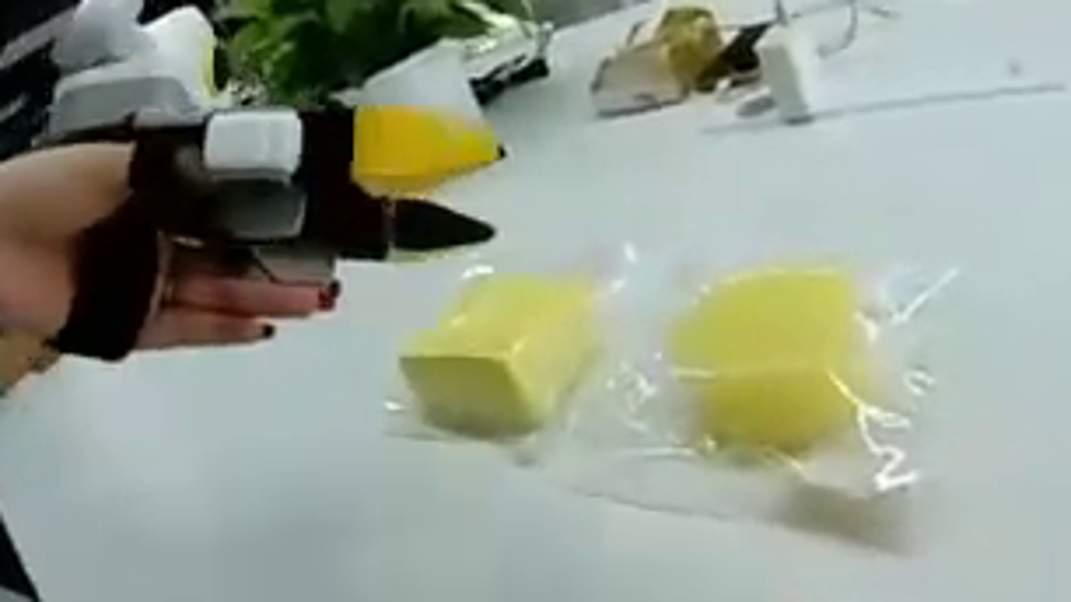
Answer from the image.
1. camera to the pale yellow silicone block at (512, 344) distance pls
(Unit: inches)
13.6in
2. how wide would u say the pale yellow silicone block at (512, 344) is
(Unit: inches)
3.7in
